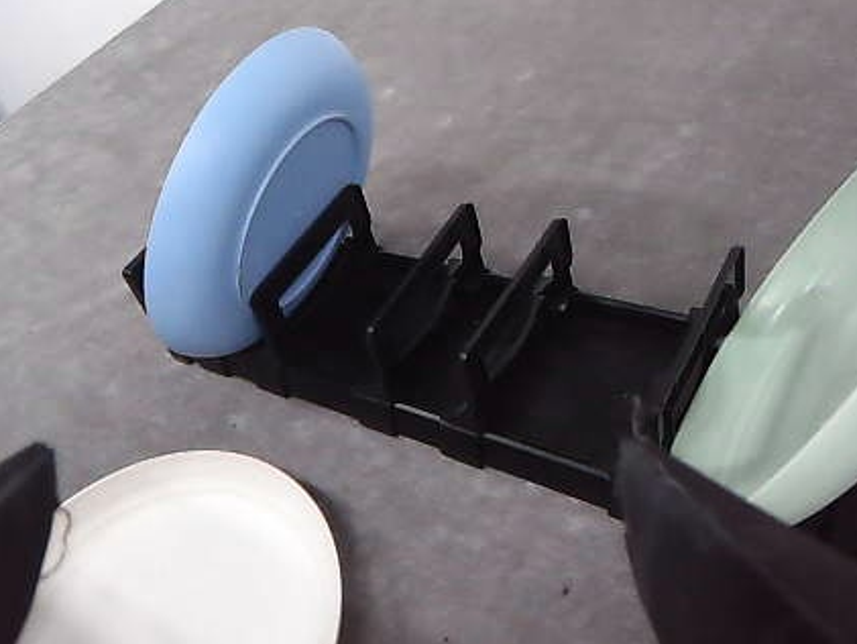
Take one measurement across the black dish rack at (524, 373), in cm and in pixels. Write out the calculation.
True span: about 22.5 cm
Edges: (292, 248), (694, 386)
Apparent span = sqrt((694 - 292)^2 + (386 - 248)^2) = 425 px
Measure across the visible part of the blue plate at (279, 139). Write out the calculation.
True span: about 18.2 cm
Edges: (158, 333), (346, 49)
Apparent span = sqrt((346 - 158)^2 + (333 - 49)^2) = 341 px
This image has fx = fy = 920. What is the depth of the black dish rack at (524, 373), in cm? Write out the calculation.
Depth = focal length * true span / apparent span = 920 * 22.5 / 425 = 48.7 cm
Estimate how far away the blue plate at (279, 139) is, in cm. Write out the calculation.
Depth = focal length * true span / apparent span = 920 * 18.2 / 341 = 49.1 cm
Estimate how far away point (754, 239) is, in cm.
51.9
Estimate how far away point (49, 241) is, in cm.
75.7
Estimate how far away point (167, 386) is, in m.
0.582
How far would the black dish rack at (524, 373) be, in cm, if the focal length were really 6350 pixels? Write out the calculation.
Depth = focal length * true span / apparent span = 6350 * 22.5 / 425 = 336.2 cm
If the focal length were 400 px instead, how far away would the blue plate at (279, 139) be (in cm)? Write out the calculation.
Depth = focal length * true span / apparent span = 400 * 18.2 / 341 = 21.3 cm
